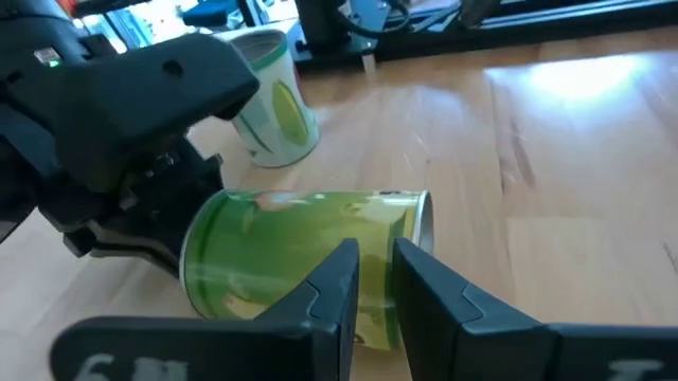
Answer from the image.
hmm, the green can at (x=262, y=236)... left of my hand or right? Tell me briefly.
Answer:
With respect to the fingers, the green can at (x=262, y=236) is located on the left.
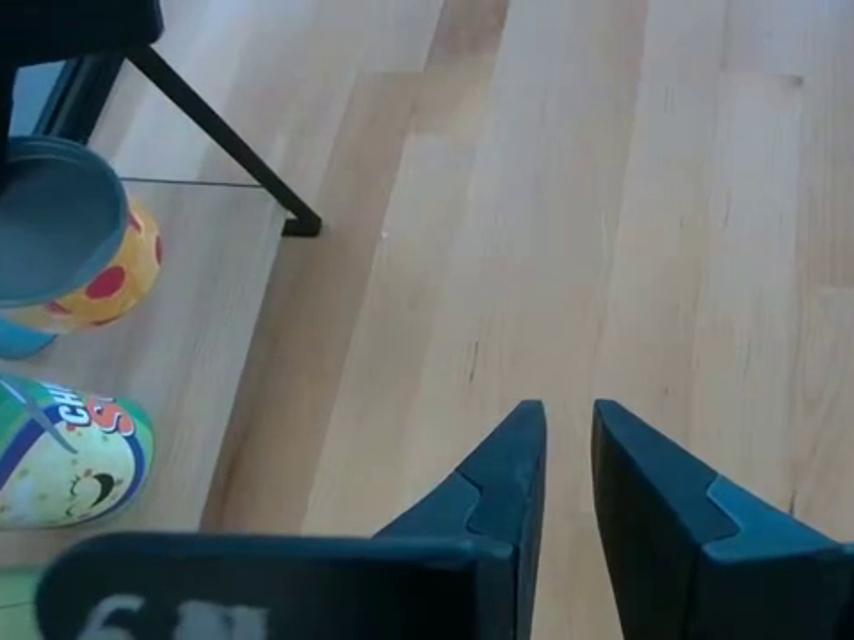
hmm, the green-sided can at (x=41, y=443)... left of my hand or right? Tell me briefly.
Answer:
With respect to the fingers, the green-sided can at (x=41, y=443) is located on the left.
